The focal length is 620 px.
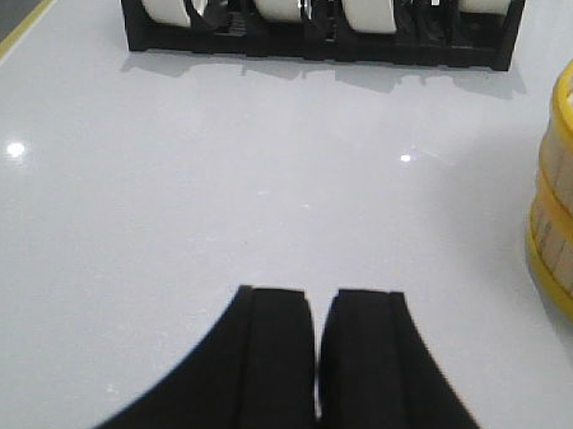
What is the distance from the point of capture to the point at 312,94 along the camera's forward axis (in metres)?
0.611

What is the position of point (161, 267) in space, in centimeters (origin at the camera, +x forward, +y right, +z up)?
(43.9, -8.6, -3.7)

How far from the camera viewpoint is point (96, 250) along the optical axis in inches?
17.76

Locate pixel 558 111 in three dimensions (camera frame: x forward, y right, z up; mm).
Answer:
(363, 162, 61)

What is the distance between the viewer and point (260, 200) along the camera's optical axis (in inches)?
19.33

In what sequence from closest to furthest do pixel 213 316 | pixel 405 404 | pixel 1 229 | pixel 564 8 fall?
pixel 405 404
pixel 213 316
pixel 1 229
pixel 564 8

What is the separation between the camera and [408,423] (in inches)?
3.22

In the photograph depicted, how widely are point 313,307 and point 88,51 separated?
16.39 inches

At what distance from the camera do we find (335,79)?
2.073 feet

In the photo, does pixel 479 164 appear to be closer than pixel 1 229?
No

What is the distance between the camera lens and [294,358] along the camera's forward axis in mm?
96

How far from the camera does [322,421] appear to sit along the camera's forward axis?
92 mm

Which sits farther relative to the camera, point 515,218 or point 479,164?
point 479,164

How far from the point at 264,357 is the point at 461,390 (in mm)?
300

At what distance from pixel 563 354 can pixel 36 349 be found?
0.320 meters

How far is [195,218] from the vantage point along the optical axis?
0.476 metres

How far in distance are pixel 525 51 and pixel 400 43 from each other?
0.498 ft

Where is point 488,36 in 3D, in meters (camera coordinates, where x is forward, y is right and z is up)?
(0.641, 0.211, 0.187)

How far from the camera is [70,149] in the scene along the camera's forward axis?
1.778ft

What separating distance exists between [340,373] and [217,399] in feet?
0.062

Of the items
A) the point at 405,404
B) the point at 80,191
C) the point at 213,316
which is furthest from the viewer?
the point at 80,191

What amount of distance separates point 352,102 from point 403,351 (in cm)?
52.0

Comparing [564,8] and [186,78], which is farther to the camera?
[564,8]
